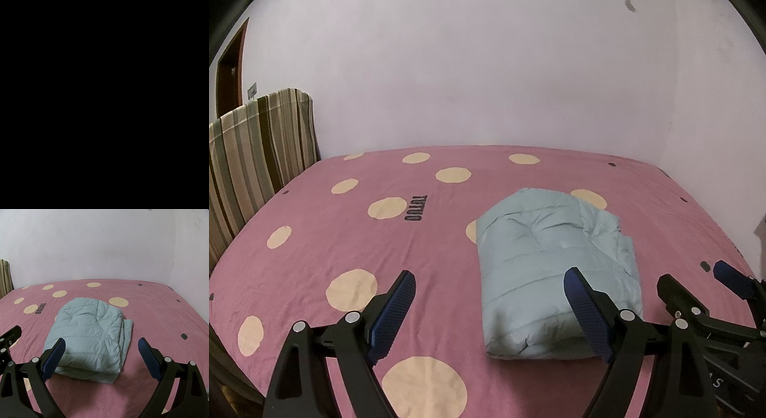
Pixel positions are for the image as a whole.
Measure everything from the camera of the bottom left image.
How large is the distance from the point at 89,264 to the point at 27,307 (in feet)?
1.979

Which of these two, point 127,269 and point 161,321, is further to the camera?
point 127,269

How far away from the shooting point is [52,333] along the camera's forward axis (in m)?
0.263

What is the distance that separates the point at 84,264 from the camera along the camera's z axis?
78.1cm

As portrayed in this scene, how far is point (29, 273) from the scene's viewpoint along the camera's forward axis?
0.771 meters

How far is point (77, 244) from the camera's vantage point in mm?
674

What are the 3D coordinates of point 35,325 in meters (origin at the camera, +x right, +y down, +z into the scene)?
(-0.319, 0.053, 0.380)

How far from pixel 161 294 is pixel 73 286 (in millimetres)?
676

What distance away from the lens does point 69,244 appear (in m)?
0.662

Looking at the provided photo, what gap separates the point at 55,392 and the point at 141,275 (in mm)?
985

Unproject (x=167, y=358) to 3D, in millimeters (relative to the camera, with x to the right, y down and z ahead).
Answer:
(56, 39, 68)

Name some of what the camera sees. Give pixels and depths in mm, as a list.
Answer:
- jacket (89, 337): 240 mm
- pink sheet (158, 321): 409 mm

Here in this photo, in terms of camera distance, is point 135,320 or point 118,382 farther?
point 135,320

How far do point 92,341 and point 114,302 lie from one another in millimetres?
335

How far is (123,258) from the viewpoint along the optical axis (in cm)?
75.5

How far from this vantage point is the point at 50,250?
669 mm

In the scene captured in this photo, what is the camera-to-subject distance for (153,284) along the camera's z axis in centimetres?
81.8

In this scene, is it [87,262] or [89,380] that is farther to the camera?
[87,262]
